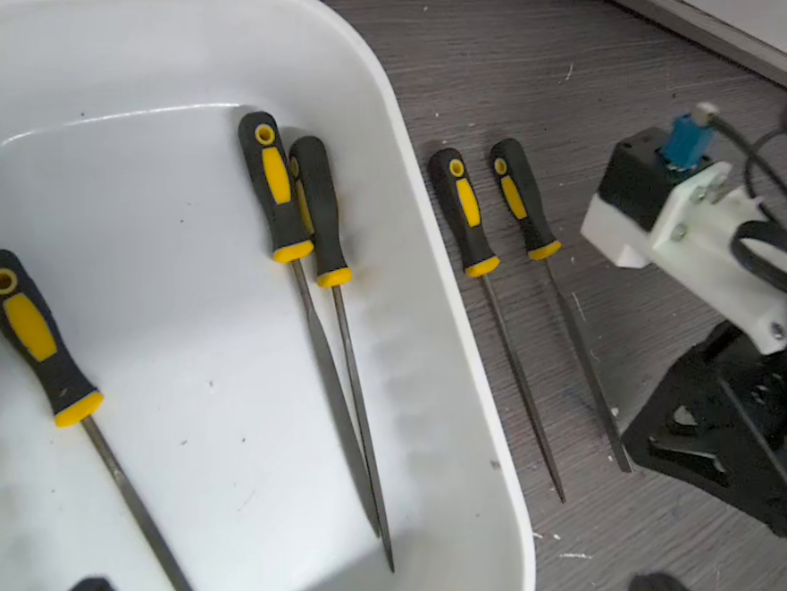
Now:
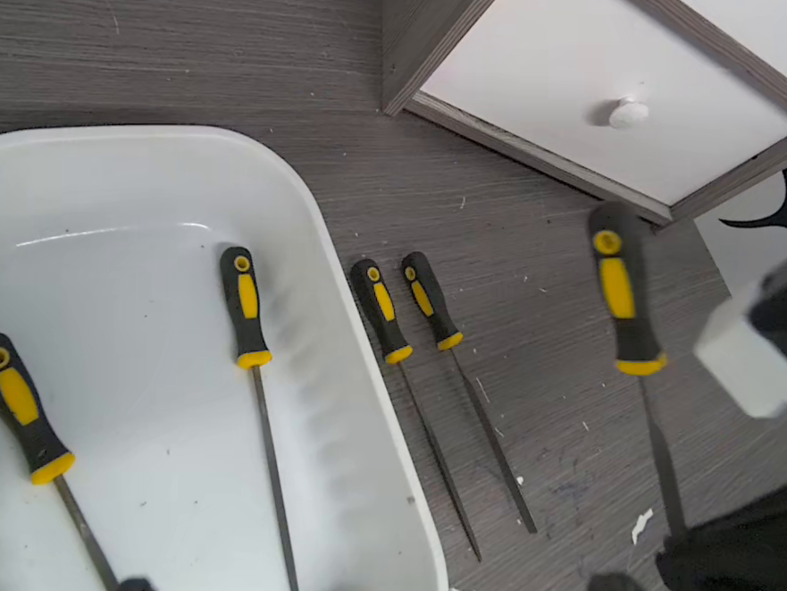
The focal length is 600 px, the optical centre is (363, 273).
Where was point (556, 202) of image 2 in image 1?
[686, 70]
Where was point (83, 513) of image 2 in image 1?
[116, 456]
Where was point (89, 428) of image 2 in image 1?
[123, 356]
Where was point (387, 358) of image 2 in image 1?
[468, 273]
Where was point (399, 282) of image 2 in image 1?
[487, 175]
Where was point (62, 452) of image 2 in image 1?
[89, 391]
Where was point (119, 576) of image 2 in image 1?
[157, 524]
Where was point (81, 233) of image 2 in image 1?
[100, 118]
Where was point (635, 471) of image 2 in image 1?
hidden
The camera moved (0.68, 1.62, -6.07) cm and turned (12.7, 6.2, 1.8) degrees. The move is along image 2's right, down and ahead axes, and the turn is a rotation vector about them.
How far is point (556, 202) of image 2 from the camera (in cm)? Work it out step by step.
In image 1: (686, 70)
Lens distortion: small, but non-square pixels can throw off triangulation
Estimated depth ≈ 52.5 cm
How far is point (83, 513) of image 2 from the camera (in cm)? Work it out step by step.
In image 1: (116, 456)
Lens distortion: small, but non-square pixels can throw off triangulation
Estimated depth ≈ 24.6 cm
